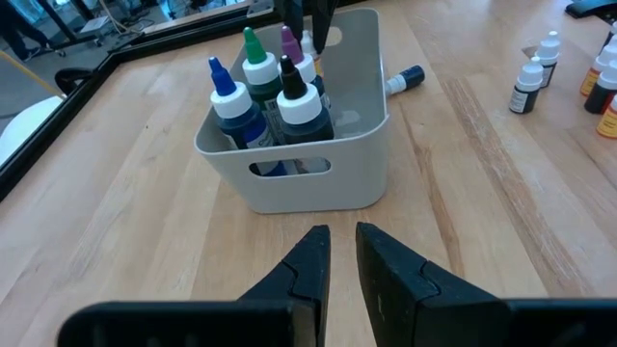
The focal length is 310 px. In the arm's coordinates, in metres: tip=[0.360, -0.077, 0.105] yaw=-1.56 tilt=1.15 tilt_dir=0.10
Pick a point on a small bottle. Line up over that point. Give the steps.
Small bottle: at (527, 85)
Where the gripper would land: (365, 339)
Gap right in the picture ≈ 0.159 m
Gap up in the picture ≈ 0.171 m
Picture right, in the arm's axes = (cos(yaw), sin(yaw)) = (cos(-1.56), sin(-1.56)) = (0.011, -1.000)
Picture up, in the arm's axes = (-sin(yaw), cos(yaw)) = (1.000, 0.011)
Move = gap right × picture right + gap up × picture up = 0.159 × (0.011, -1.000) + 0.171 × (1.000, 0.011) = (0.173, -0.157) m
Goal = tip + move = (0.360, -0.077) + (0.173, -0.157) = (0.533, -0.234) m
Distance to move = √(0.173² + (-0.157)²) = 0.234 m
Lined up before moving (within 0.02 m)? 0.234 ≥ 0.02, so no
